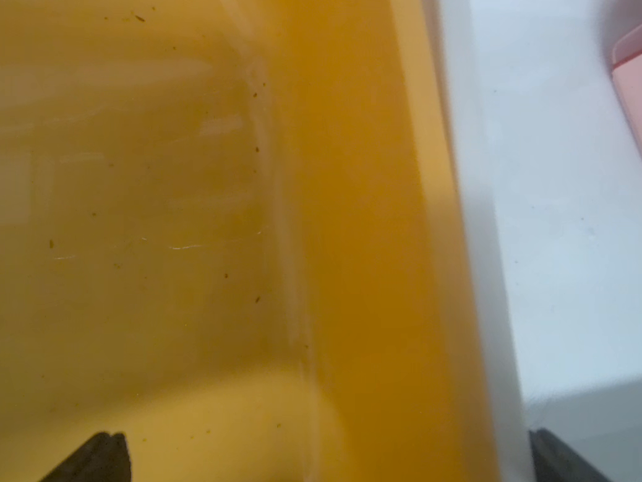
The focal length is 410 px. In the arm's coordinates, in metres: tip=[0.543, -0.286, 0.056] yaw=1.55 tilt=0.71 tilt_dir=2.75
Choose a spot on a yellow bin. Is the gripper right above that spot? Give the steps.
Yellow bin: pixel (49, 160)
Spot straight below the gripper: (280, 405)
Error right in the picture ≈ -0.071 m
Error up in the picture ≈ 0.070 m
Picture right, in the arm's axes = (cos(yaw), sin(yaw)) = (cos(1.55), sin(1.55)) = (0.021, 1.000)
Picture up, in the arm's axes = (-sin(yaw), cos(yaw)) = (-1.000, 0.021)
Move = error right * picture right + error up * picture up = -0.071 * (0.021, 1.000) + 0.070 * (-1.000, 0.021) = (-0.071, -0.070) m
Goal = tip + move = (0.543, -0.286) + (-0.071, -0.070) = (0.472, -0.356) m
Length of the move = sqrt((-0.071)^2 + (-0.070)^2) = 0.100 m
Lined up (within 0.02 m)? 0.100 >= 0.02, so no
